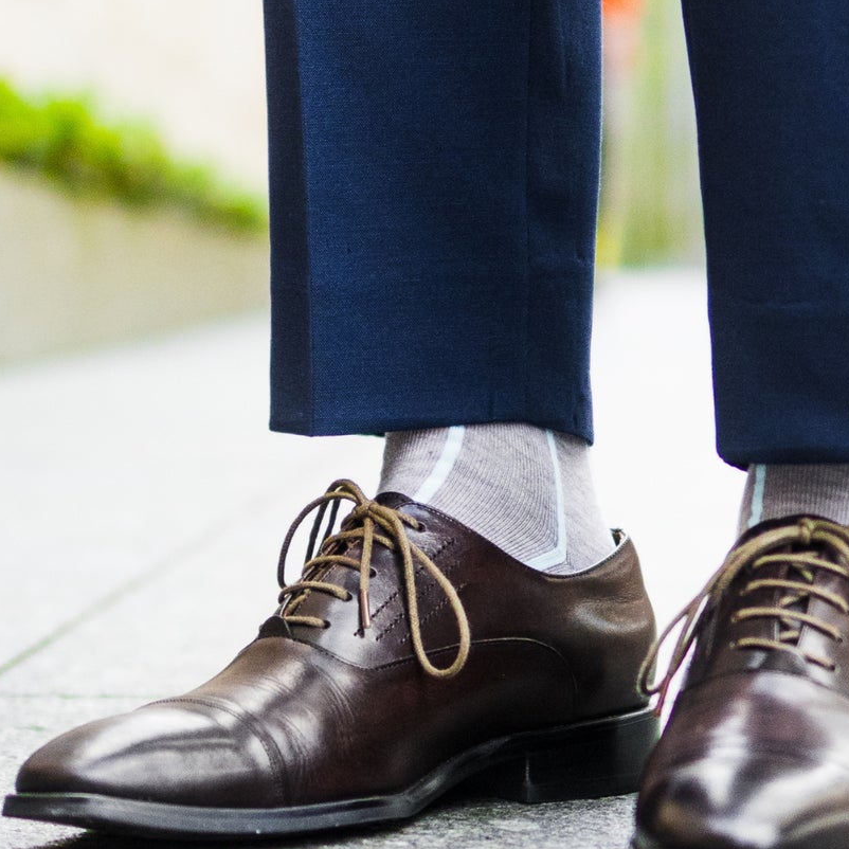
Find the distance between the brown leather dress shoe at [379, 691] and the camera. approximately 99.9 cm
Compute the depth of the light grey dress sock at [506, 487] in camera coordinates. approximately 107.7 cm
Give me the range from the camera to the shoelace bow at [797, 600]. approximately 97.2 cm
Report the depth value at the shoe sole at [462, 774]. approximately 103.6 cm
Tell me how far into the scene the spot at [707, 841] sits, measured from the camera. approximately 88.7 cm
